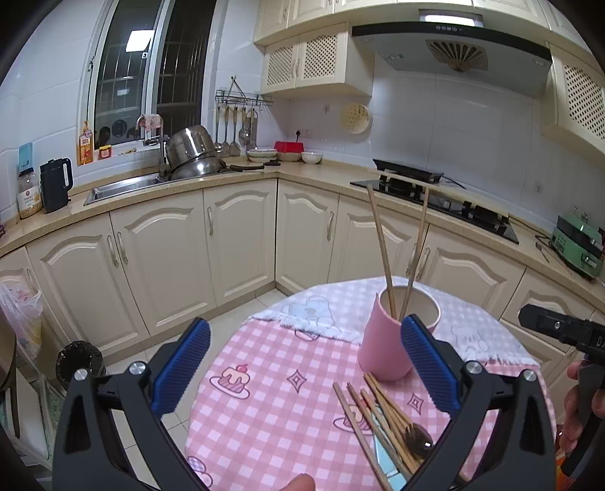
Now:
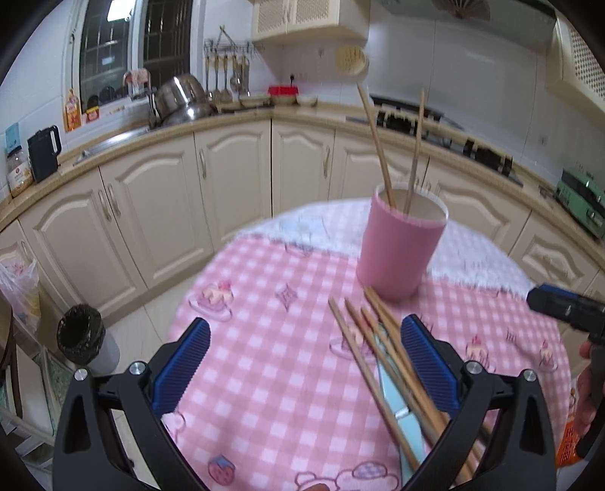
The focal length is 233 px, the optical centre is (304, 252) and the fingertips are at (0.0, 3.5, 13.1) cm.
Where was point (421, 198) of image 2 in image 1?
[418, 293]
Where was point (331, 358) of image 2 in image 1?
[335, 433]
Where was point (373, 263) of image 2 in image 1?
[373, 354]
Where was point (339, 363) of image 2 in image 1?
[342, 436]
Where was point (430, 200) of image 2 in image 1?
[426, 294]
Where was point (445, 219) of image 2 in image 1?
[438, 317]
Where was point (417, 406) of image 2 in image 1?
[404, 468]
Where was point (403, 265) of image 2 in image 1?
[398, 358]
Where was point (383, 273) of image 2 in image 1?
[381, 362]
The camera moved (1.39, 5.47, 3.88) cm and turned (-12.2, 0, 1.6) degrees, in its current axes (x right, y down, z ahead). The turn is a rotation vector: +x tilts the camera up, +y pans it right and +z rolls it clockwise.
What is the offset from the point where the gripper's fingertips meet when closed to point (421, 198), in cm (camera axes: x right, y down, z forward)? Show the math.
Same point in image 1: (418, 293)
Lens distortion: too large to triangulate
Depth by eye ≈ 23.7 cm
Right of the camera ≈ 13.3 cm
Down from the camera ≈ -6.3 cm
From the fingertips = (right, down, depth) - fingertips = (13.3, -6.3, 23.7) - (0.0, 3.5, 13.1) = (13.3, -9.8, 10.6) cm
Is that point where the fingertips would close? no
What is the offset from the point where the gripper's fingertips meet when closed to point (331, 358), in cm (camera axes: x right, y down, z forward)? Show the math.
Same point in image 1: (335, 433)
Lens distortion: too large to triangulate
Depth by eye ≈ 19.9 cm
Right of the camera ≈ 2.5 cm
Down from the camera ≈ 9.8 cm
From the fingertips = (right, down, depth) - fingertips = (2.5, 9.8, 19.9) - (0.0, 3.5, 13.1) = (2.5, 6.3, 6.8) cm
Is that point where the fingertips would close? no
